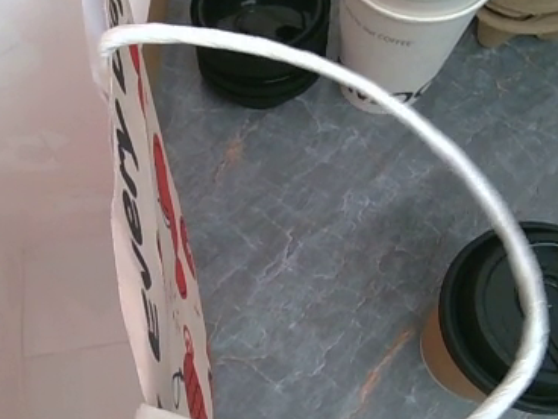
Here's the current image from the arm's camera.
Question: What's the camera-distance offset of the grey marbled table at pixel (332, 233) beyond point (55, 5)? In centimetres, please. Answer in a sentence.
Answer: Behind point (55, 5), at a greater camera distance, sits the grey marbled table at pixel (332, 233), by 21.0cm.

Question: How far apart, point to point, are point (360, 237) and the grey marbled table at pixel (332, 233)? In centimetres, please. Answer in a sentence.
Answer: The distance separating point (360, 237) and the grey marbled table at pixel (332, 233) is roughly 1.8cm.

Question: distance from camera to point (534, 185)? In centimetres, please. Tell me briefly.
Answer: The camera is separated from point (534, 185) by 41.9cm.

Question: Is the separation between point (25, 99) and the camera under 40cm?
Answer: yep

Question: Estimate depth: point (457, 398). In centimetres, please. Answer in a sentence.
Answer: From where the picture was taken, point (457, 398) is about 35.9cm away.

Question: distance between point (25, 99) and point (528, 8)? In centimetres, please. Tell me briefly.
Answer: From point (25, 99) to point (528, 8) it is 30.8cm.

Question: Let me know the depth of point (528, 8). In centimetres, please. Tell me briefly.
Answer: Point (528, 8) sits 39.3cm from the camera.

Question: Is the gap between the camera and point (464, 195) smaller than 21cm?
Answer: nope

